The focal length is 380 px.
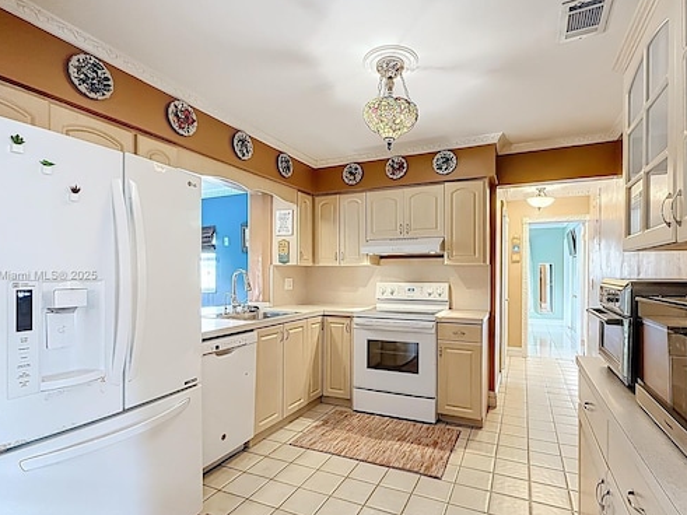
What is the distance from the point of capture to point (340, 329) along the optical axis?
361 cm

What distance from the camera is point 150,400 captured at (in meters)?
1.71

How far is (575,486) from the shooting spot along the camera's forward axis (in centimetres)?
218

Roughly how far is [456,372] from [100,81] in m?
3.08

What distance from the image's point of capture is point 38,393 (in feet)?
4.39

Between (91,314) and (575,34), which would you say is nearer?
(91,314)

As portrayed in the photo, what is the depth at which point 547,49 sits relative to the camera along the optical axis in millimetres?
2046

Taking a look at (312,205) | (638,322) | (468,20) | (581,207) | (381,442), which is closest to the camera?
(638,322)

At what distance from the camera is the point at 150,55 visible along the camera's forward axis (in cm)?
225

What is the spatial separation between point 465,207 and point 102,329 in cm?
293

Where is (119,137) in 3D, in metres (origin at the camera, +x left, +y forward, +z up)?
(1.26, 2.30, 0.67)

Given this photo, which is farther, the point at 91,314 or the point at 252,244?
the point at 252,244

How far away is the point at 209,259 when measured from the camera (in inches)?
208

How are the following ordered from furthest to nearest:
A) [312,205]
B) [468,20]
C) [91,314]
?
1. [312,205]
2. [468,20]
3. [91,314]

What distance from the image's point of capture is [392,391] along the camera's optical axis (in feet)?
10.8

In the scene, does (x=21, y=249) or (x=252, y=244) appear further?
(x=252, y=244)

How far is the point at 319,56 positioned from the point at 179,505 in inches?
95.6

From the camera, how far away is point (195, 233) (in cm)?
200

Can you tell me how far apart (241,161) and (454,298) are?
2353 millimetres

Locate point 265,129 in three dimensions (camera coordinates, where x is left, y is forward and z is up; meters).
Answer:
(0.65, 3.32, 1.07)

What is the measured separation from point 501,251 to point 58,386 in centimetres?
433

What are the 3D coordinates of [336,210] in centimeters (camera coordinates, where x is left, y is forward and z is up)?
(6, 414, 49)

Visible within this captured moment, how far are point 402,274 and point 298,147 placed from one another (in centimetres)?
165
